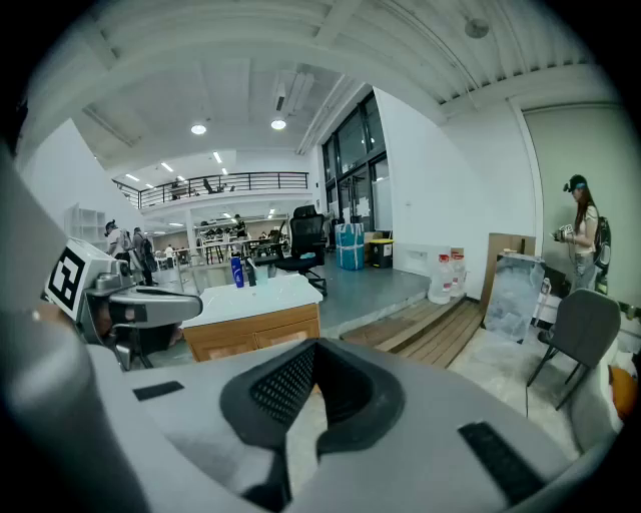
What's the spatial distance between the spot at (249,297) and the surface at (368,134)? A rough figure will do.
Answer:
About 15 feet apart.
In terms of distance from the camera, does the surface at (342,234) exceed the spot at (249,297)? True or false?
Answer:
true
Give me the depth of the surface at (243,159). A rough figure will do.
Answer:
Around 17 feet.
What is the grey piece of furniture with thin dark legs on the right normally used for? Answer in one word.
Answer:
Sitting
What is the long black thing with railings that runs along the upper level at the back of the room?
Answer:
It is a balcony railing.
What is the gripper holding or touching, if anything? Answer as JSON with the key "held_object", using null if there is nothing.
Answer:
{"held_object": null}
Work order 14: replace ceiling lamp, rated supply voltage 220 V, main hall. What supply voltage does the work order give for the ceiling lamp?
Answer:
The work order gives a supply voltage of 220 V.
